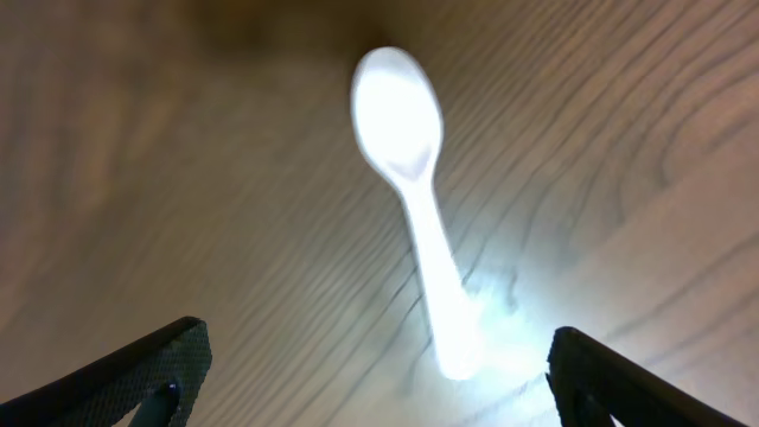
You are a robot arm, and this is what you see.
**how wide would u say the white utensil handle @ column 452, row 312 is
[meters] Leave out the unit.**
0.018

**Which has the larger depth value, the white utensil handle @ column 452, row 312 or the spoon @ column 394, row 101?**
white utensil handle

